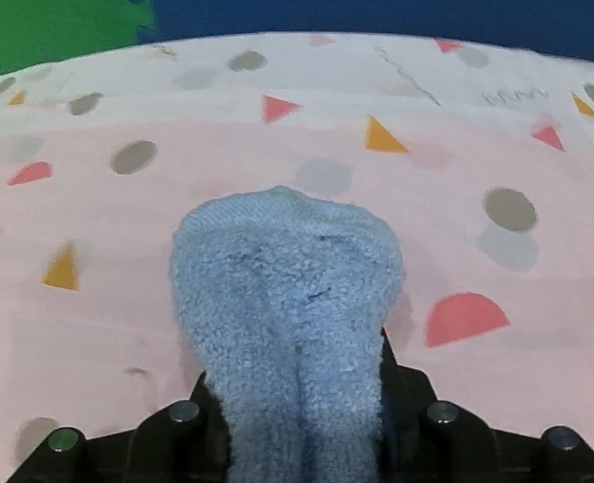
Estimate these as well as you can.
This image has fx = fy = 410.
### How far is the spot at x=589, y=392 from me, looking through this camera? Roughly is fine.
approx. 0.13 m

### Guess how far the fuzzy light-blue sock near x=286, y=292 is from the lens. Roughly is fine.
approx. 0.10 m

### Say the depth of the spot at x=459, y=36. Roughly is fine.
approx. 0.32 m

### How long would a straight line from the spot at x=589, y=392 to the fuzzy light-blue sock near x=286, y=292 be? Roughly is fine.
approx. 0.14 m

### Where along the depth axis is the spot at x=214, y=410, counting from the camera? Roughly is fine.
approx. 0.08 m

